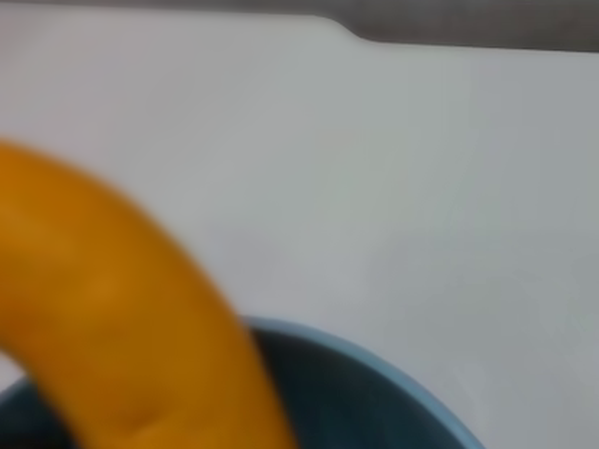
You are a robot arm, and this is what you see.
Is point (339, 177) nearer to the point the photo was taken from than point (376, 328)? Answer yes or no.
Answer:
no
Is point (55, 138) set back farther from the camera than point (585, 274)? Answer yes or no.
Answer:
yes
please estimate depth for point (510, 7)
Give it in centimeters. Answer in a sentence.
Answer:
From the look of it, point (510, 7) is 51.8 cm from the camera.
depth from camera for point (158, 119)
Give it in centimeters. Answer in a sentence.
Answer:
The scene depth at point (158, 119) is 57.2 cm.
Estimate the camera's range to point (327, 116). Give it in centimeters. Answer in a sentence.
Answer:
Along the camera's viewing axis, point (327, 116) is 51.6 cm out.
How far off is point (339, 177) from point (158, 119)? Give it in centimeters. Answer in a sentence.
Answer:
Taking depth into account, point (158, 119) and point (339, 177) are 15.8 cm apart.
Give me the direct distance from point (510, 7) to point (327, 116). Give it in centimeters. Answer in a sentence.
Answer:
The estimated distance from point (327, 116) to point (510, 7) is 12.7 cm.
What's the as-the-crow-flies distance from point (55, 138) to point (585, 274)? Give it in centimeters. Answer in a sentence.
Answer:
The vector from point (55, 138) to point (585, 274) has a length of 37.1 cm.
